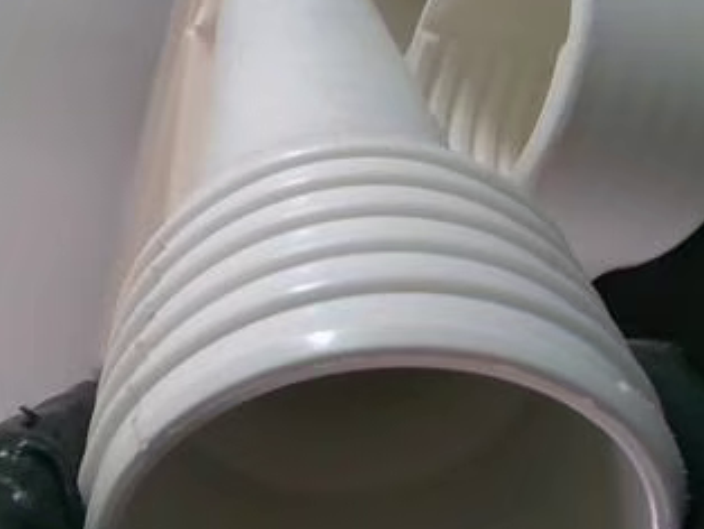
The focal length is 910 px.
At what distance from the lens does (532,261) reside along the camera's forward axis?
7.0 cm

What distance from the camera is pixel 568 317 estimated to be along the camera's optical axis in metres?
0.068

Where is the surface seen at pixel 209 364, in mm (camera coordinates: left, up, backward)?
(10, -7, -62)

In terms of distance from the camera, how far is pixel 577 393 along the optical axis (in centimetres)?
6.4

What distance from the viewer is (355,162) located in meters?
0.074

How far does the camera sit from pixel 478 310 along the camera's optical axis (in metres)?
0.063

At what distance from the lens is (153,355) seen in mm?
68

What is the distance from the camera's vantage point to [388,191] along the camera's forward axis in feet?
0.231

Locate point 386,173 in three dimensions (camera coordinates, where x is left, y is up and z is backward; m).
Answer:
(-0.003, 0.007, -0.073)

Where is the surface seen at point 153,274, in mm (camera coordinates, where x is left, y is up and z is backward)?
(17, -1, -75)

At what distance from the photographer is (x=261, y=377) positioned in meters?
0.059

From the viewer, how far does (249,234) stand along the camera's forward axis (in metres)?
0.069

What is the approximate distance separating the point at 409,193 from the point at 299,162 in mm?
11
